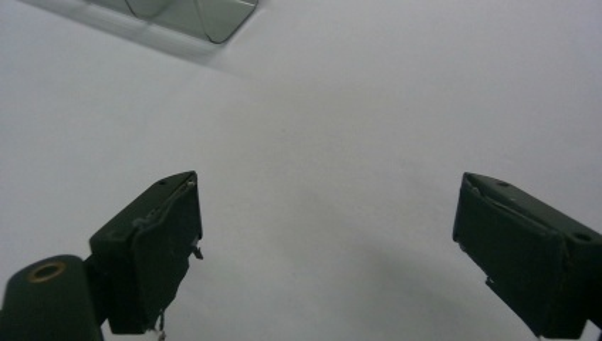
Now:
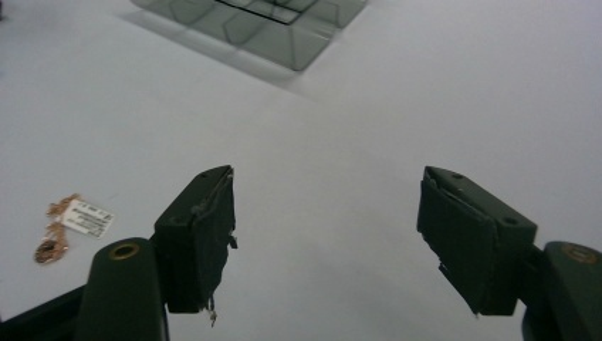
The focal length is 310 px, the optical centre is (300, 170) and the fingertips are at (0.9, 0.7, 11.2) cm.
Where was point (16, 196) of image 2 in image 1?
out of view
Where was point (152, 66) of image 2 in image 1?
[43, 49]
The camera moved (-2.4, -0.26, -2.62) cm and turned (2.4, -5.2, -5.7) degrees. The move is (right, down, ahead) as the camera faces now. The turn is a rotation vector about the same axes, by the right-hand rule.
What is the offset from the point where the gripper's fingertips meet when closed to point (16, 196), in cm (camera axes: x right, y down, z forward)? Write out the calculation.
Same point in image 1: out of view, so can't triangulate
Estimated depth ≈ 19.0 cm
Right of the camera ≈ -17.6 cm
Down from the camera ≈ 1.7 cm
Offset = (right, down, depth) - fingertips = (-17.6, 1.7, 19.0) - (0.9, 0.7, 11.2) = (-18.5, 1.0, 7.8) cm
Between the fingers? no
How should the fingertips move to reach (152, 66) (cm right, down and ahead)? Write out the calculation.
Same point in image 1: (43, 49)
Lens distortion: small
Corrected for the turn = (43, 49) rotated by (-2.4, 5.2, 5.7) degrees = (102, 49)
Shift in x = 102 - 152 = -50 px
Pixels from centre = 102 - 300 = -198 px
Depth = (focal length * move right - pixels from centre * move ahead) / shift = (310 * (-2.4) - (-198) * (-2.62)) / (-50) = (-744 - 518.76) / (-50) = -1262.76 / (-50) = 25.3 cm
Right of the camera = (x - centre x) * depth / focal length = (152 - 300) * 25.3 / 310 = -12.1 cm
Down from the camera = (y - centre y) * depth / focal length = (66 - 170) * 25.3 / 310 = -8.5 cm
Offset = (right, down, depth) - fingertips = (-12.1, -8.5, 25.3) - (0.9, 0.7, 11.2) = (-13.0, -9.2, 14.1) cm
Between the fingers? no
